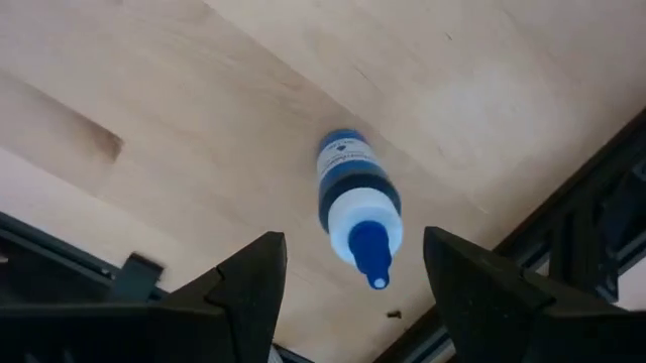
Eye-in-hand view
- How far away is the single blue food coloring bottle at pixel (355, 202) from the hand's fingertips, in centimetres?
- approx. 2.0 cm
